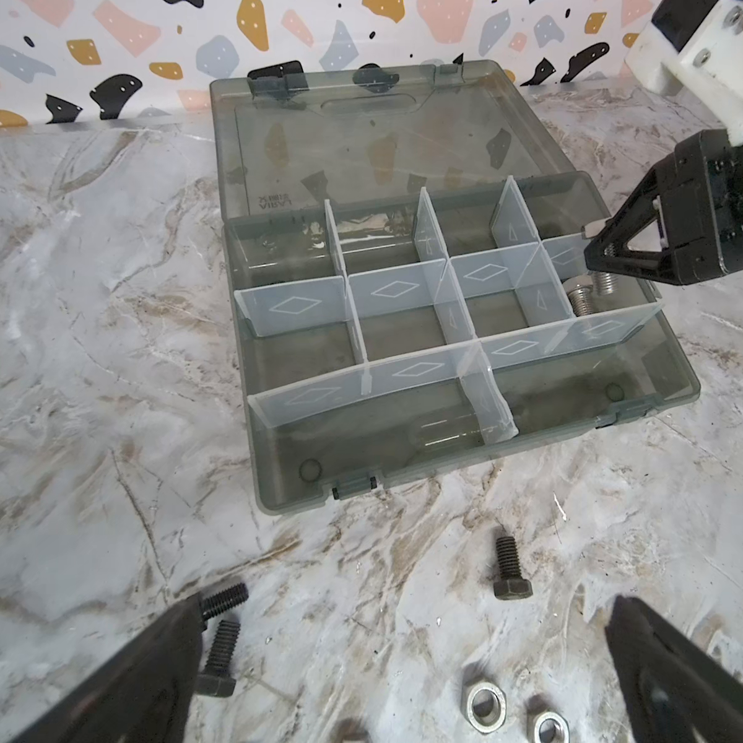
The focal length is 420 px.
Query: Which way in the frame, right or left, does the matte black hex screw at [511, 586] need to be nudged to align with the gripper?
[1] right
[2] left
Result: [2] left
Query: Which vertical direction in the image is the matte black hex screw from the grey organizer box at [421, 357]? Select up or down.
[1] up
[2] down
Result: [2] down
